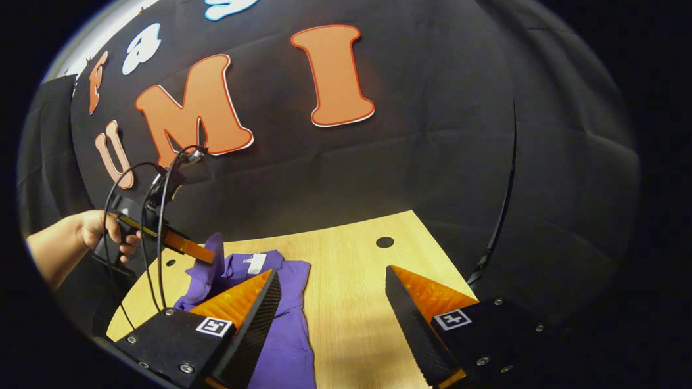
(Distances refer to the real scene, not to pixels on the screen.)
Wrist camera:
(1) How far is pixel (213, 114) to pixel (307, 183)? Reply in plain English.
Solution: I get 323 millimetres.
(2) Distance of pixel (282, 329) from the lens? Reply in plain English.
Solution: Depth: 325 millimetres.
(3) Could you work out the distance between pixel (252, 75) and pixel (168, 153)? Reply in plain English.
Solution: Just about 344 millimetres.
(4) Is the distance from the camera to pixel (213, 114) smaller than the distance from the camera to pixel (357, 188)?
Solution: yes
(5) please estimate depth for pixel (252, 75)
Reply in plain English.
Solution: It's 364 millimetres away.
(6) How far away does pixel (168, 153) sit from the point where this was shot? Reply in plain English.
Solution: I'd say 425 millimetres.
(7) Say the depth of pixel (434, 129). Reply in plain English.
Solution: 514 millimetres, roughly.
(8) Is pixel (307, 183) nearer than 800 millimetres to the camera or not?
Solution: yes
